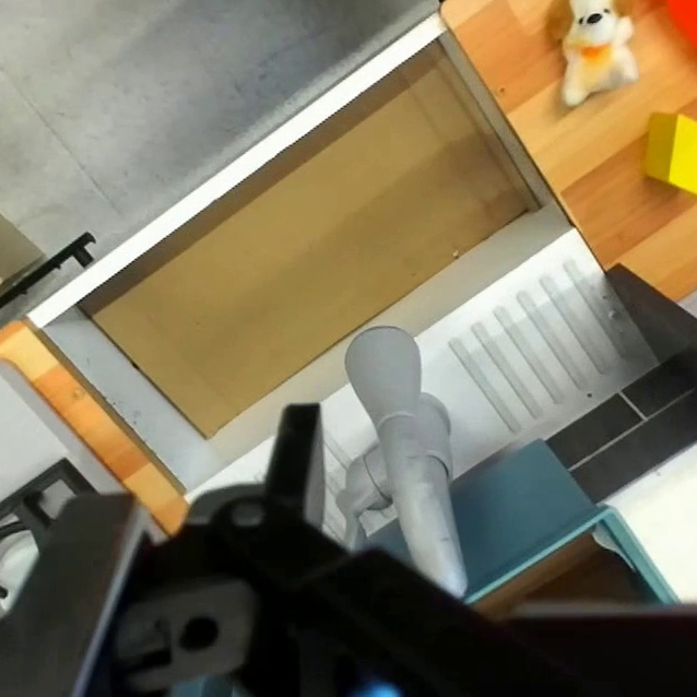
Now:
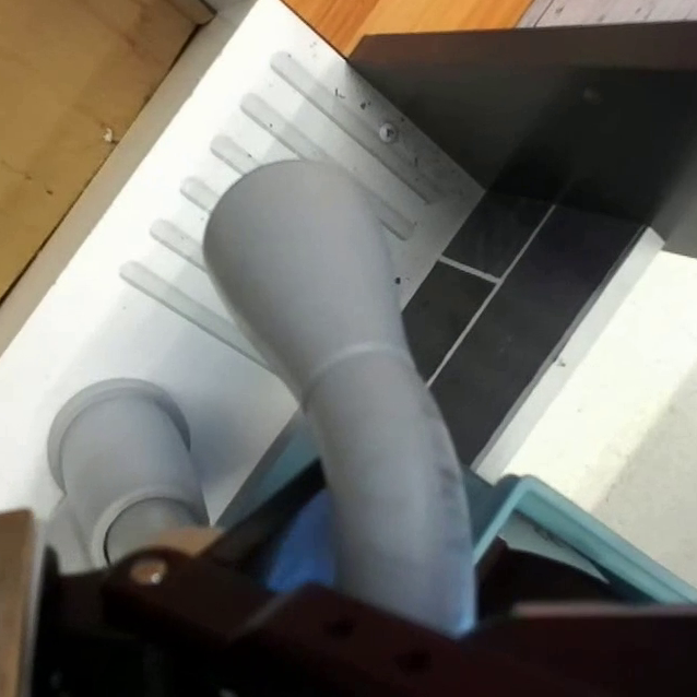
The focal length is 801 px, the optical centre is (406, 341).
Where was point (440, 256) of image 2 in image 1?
[620, 391]
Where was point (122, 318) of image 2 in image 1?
[439, 362]
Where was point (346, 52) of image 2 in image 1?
[606, 268]
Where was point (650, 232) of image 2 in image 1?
out of view
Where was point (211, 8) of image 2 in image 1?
[539, 203]
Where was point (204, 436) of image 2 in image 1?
[454, 438]
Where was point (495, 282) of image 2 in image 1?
[643, 418]
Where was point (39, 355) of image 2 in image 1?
hidden
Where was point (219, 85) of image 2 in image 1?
[533, 266]
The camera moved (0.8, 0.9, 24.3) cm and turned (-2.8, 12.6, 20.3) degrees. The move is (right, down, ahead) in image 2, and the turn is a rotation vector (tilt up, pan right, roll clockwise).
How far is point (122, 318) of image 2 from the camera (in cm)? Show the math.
In image 1: (439, 362)
Lens distortion: small
With the camera's turn undone = (439, 362) rotated by (2.8, -12.6, -20.3) degrees = (263, 342)
Parallax in x = 263 − 122 = 141 px
Pixels from centre = 263 − 406 = -143 px
Depth = (focal length × move right − pixels from centre × move ahead) / parallax = (801 × 0.8 − (-143) × 24.3) / 141 = (640.8 − (-3474.9)) / 141 = 4115.7 / 141 = 29.2 cm
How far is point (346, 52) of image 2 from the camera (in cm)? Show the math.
In image 1: (606, 268)
Lens distortion: small
With the camera's turn undone = (606, 268) rotated by (2.8, -12.6, -20.3) degrees = (387, 198)
Parallax in y = 198 − 52 = 146 px
Pixels from centre = 198 − 341 = -143 px
Depth = (focal length × move down − pixels from centre × move ahead) / parallax = (801 × 0.9 − (-143) × 24.3) / 146 = (720.9 − (-3474.9)) / 146 = 4195.8 / 146 = 28.7 cm
